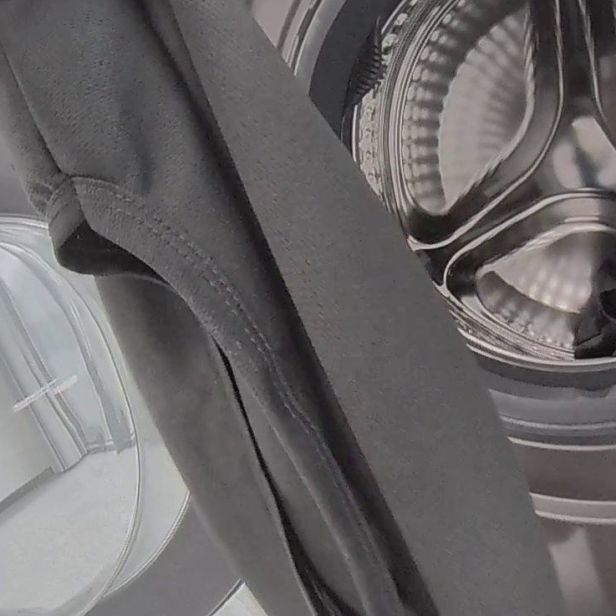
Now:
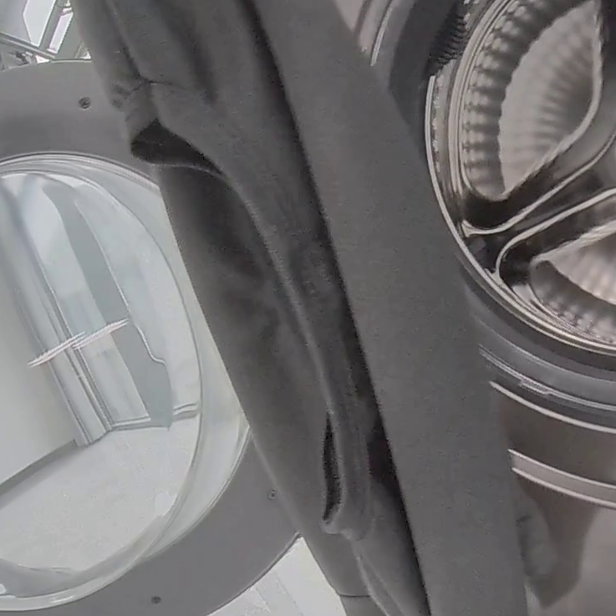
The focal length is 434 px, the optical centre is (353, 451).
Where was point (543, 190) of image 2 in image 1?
[485, 202]
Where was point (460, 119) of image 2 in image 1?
[400, 135]
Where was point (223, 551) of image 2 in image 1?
[185, 581]
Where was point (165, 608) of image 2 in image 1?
out of view
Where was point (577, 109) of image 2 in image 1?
[516, 117]
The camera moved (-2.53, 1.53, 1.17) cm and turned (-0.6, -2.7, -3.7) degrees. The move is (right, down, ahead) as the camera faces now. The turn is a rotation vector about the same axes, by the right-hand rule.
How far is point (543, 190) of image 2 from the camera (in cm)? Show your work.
Same point in image 1: (485, 202)
Lens distortion: too large to triangulate
Estimated depth: about 43.9 cm
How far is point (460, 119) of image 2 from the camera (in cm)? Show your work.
Same point in image 1: (400, 135)
Lens distortion: too large to triangulate
Estimated depth: about 45.4 cm
